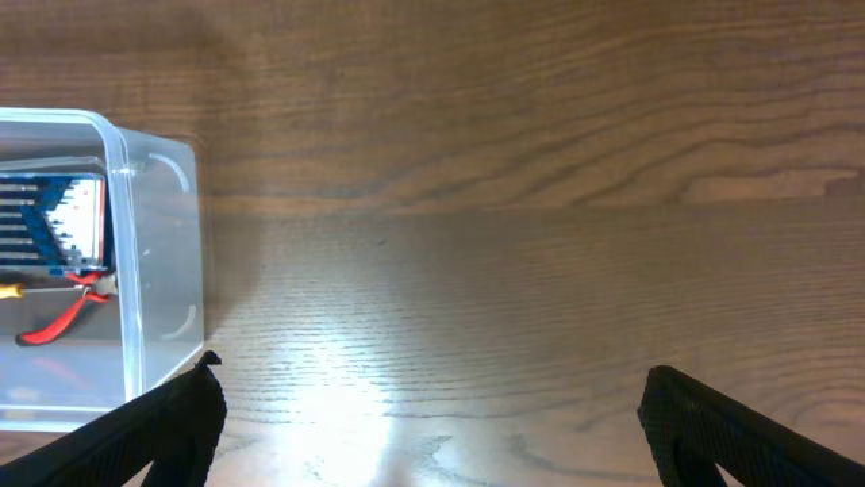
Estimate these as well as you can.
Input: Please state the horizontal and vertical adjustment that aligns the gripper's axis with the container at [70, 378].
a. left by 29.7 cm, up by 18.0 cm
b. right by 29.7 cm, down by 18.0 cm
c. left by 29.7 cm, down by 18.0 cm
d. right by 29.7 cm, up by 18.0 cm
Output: c
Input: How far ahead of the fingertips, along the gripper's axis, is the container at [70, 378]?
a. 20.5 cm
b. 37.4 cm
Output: a
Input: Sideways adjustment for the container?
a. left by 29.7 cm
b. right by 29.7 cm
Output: a
